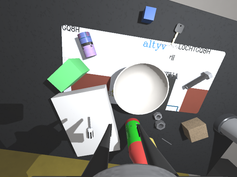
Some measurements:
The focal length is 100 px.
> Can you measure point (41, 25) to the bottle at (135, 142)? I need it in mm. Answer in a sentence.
The actual distance between point (41, 25) and the bottle at (135, 142) is close to 421 millimetres.
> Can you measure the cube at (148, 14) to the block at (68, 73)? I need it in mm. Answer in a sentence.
The actual distance between the cube at (148, 14) and the block at (68, 73) is close to 251 millimetres.
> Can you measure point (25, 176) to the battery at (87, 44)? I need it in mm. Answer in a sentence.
The actual distance between point (25, 176) and the battery at (87, 44) is close to 635 millimetres.
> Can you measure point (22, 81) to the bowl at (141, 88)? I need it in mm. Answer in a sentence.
The actual distance between point (22, 81) and the bowl at (141, 88) is close to 395 millimetres.
